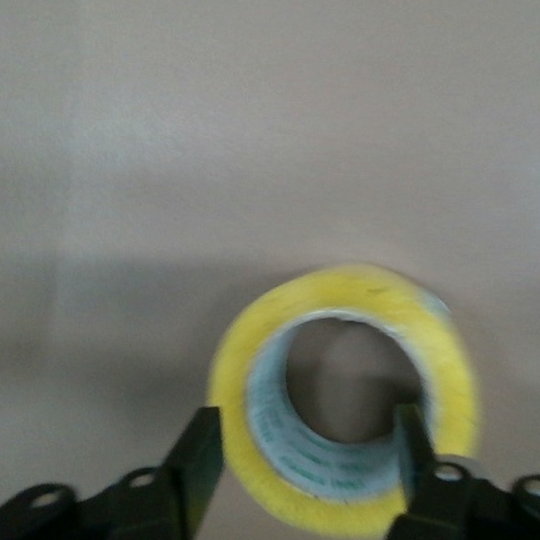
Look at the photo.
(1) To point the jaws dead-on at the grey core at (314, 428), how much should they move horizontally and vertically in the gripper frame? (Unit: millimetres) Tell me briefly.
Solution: Move the gripper 2 mm left and 34 mm down.
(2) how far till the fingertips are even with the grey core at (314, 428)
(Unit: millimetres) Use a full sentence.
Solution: Along the tool axis, the grey core at (314, 428) sits beyond the tool tip by 64 mm.
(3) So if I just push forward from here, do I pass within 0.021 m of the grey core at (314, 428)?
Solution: no
